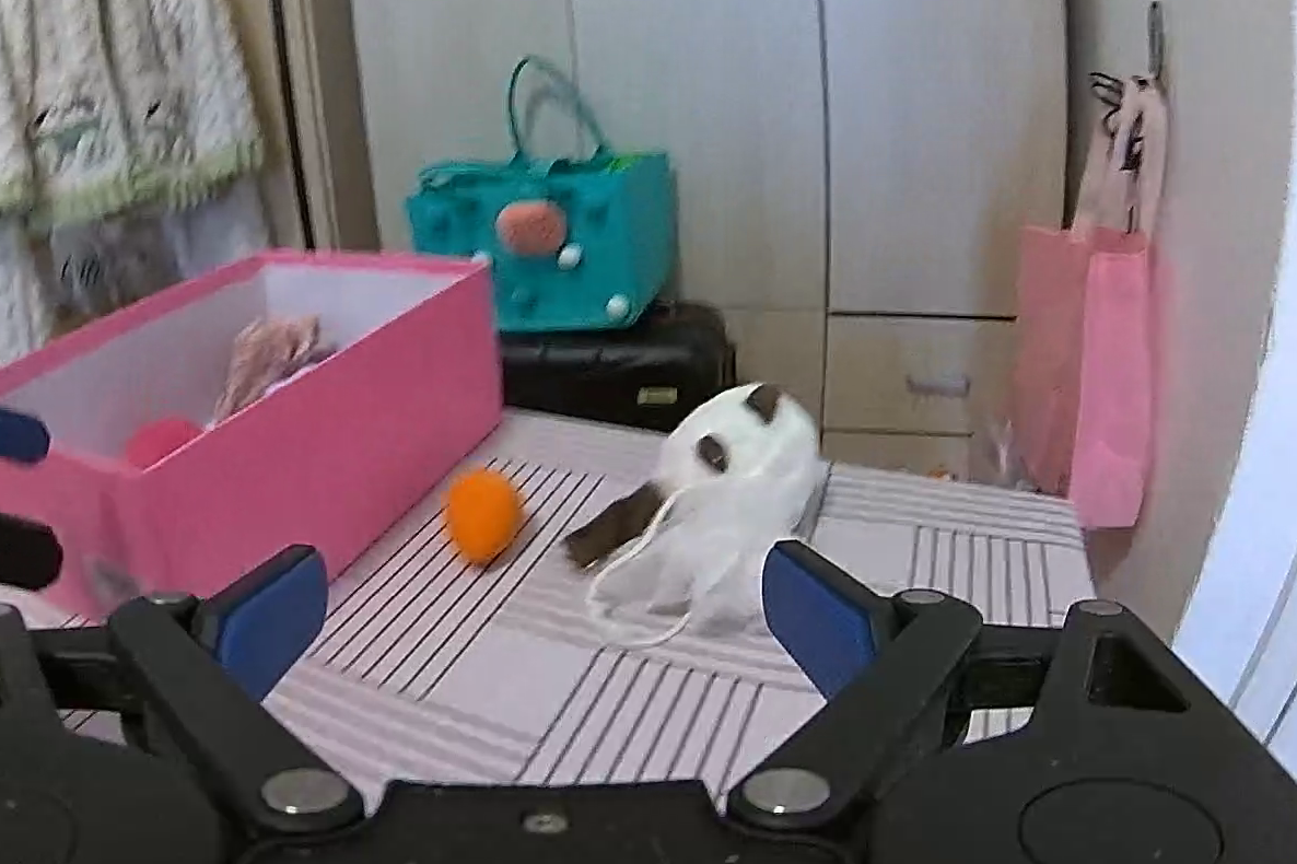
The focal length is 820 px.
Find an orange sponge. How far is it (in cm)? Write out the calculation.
Position in the image: (485, 514)
Edge pixels: (457, 477), (507, 551)
Apparent span = sqrt((507 - 457)**2 + (551 - 477)**2) = 89 px
Real span ~ 4.5 cm
Distance from the camera = focal length * real span / apparent span = 820 * 4.5 / 89 = 41.5 cm
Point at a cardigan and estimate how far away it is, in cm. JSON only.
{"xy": [96, 98], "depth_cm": 108.8}
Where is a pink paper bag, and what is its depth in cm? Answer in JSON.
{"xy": [1091, 361], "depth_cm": 60.6}
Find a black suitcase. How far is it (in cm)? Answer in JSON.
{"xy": [621, 361], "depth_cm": 101.6}
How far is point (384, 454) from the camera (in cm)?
42.3
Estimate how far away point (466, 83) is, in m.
1.16
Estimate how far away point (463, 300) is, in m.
0.48
